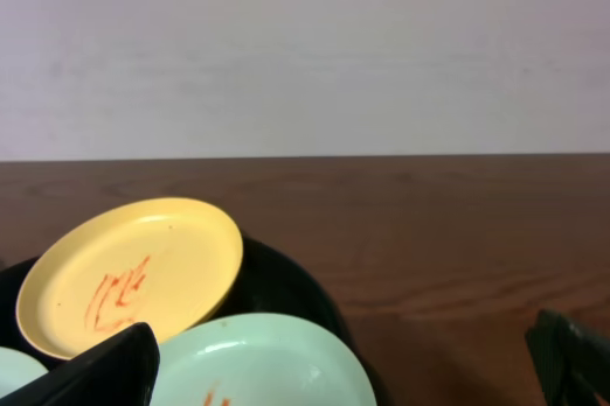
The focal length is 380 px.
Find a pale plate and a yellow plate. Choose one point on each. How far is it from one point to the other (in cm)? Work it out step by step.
Pale plate: pixel (255, 366), depth ≈ 26.2 cm
Yellow plate: pixel (143, 266), depth ≈ 35.1 cm
Gap across the image ≈ 13.5 cm
Depth gap = 35.1 - 26.2 = 8.9 cm
Straight-line distance = √(gap across the image² + depth gap²) = √(13.5² + 8.9²) = 16.2 cm
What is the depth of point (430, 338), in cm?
30.1
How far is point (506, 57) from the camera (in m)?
0.535
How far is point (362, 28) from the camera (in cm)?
51.6
